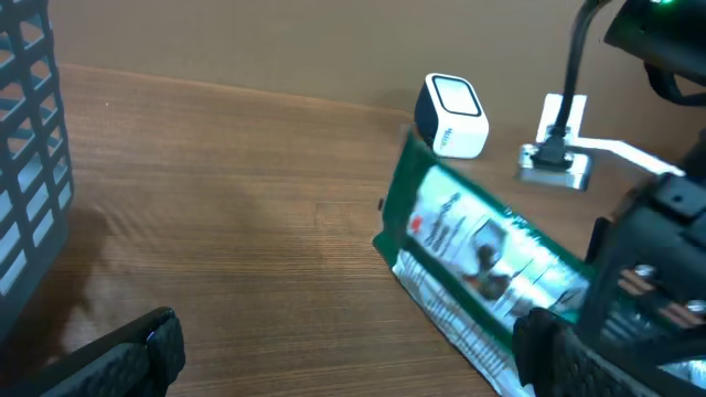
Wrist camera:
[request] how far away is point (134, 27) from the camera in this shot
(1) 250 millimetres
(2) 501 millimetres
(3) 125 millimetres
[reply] (2) 501 millimetres
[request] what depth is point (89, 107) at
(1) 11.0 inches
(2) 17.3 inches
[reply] (2) 17.3 inches
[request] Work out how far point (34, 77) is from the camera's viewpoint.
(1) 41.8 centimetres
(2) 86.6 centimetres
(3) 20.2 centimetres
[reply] (3) 20.2 centimetres
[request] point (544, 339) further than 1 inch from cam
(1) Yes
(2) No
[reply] (1) Yes
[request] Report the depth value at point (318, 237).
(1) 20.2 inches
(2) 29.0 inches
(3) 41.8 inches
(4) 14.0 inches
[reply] (4) 14.0 inches
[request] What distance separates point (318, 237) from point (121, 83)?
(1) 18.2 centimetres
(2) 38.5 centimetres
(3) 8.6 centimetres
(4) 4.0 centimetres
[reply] (2) 38.5 centimetres
